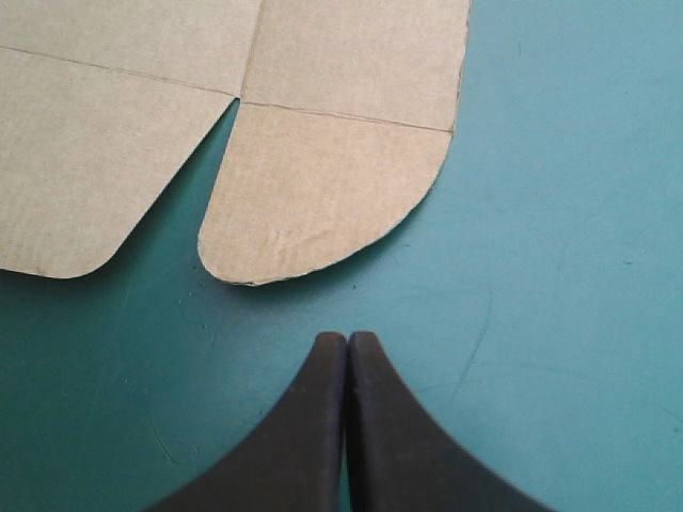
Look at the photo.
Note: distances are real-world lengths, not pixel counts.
**Question:** What distance separates the point at [279, 127] from the point at [231, 409]?
**Answer:** ~11.2 cm

**Question:** Need to know how much deeper the point at [279, 127] is than the point at [243, 426].
**Answer:** ~3.5 cm

**Question:** So how far away from us is the point at [261, 369] in this picture?
**Answer:** ~19.1 cm

**Question:** What's the as-the-crow-flies distance from the point at [261, 369] to the point at [243, 426]?
**Answer:** ~2.0 cm

**Question:** Depth difference? the point at [524, 36] vs. the point at [231, 409].
**Answer:** ~4.4 cm

**Question:** Find the distance between the point at [553, 153] and the camera.
**Answer:** ~21.2 cm

